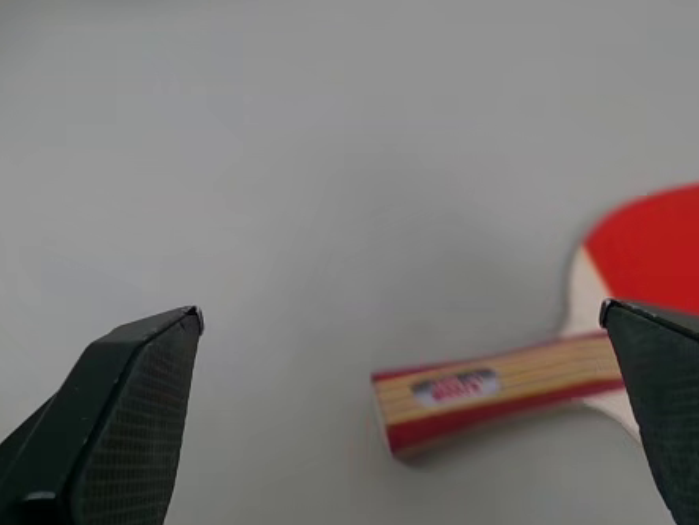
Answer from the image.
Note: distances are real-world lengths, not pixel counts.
The direct distance between the spot at pixel (x=619, y=287) and the spot at pixel (x=534, y=372) works out to 6.7cm.
The distance separating the spot at pixel (x=48, y=497) and the spot at pixel (x=163, y=434) is roughly 2.8cm.
From the look of it, the spot at pixel (x=630, y=327) is 9.8cm from the camera.
In camera coordinates, the spot at pixel (x=619, y=287) has a depth of 26.3cm.
The z-distance from the camera to the spot at pixel (x=534, y=372) is 22.5cm.
